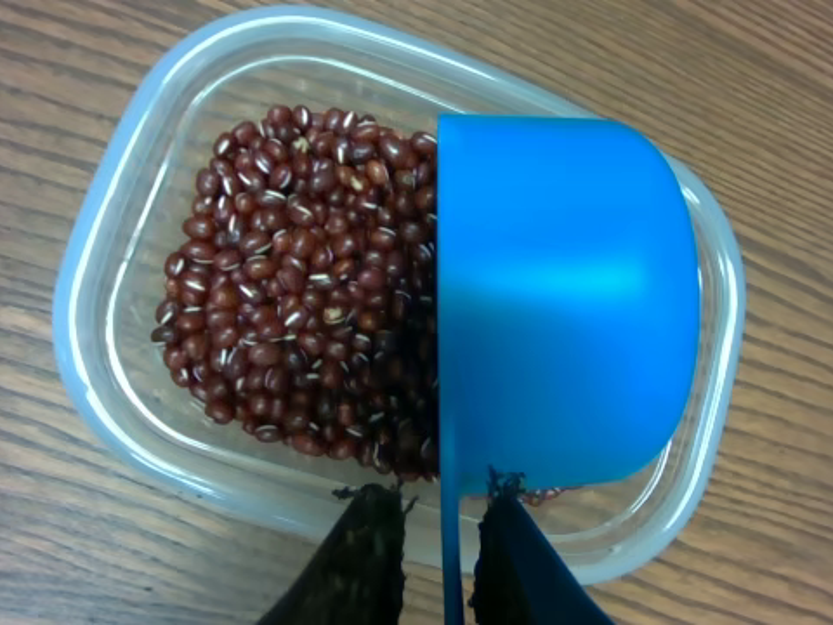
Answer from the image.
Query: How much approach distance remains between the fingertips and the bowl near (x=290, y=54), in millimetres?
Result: 73 millimeters
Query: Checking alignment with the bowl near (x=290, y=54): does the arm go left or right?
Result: left
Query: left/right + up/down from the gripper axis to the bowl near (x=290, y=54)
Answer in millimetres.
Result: 38 millimeters left and 71 millimeters up
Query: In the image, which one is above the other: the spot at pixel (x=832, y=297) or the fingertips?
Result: the spot at pixel (x=832, y=297)
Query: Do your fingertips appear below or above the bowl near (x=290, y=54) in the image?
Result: below
